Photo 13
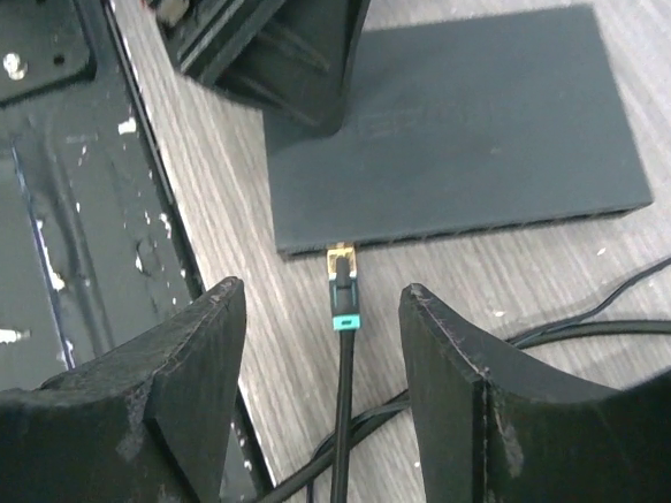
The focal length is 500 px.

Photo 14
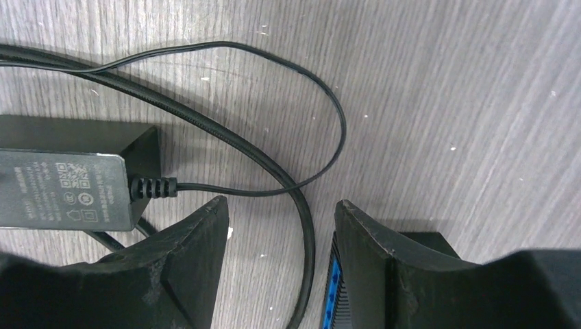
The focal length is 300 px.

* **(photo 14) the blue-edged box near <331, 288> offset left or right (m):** 0.03 to the right
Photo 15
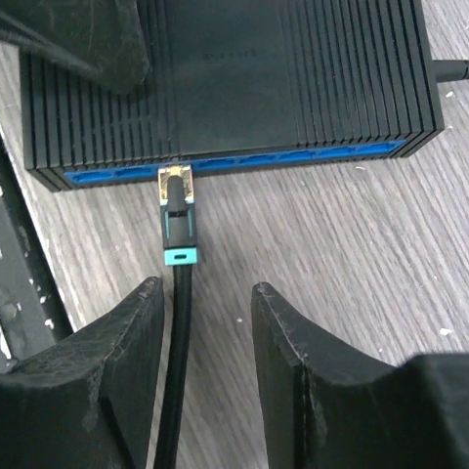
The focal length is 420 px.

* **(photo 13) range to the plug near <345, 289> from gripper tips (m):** 0.06
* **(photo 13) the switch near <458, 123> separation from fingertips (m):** 0.11
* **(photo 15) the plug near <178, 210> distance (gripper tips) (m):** 0.03
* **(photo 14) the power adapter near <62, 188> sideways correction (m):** 0.08 to the left
